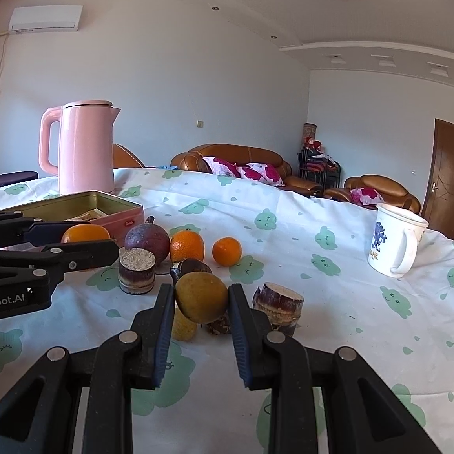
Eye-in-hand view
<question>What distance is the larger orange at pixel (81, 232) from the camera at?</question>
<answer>approx. 15.5 cm</answer>
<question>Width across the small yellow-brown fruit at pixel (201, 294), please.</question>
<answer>approx. 2.4 cm</answer>
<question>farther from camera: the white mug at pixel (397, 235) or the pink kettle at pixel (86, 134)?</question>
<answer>the pink kettle</answer>
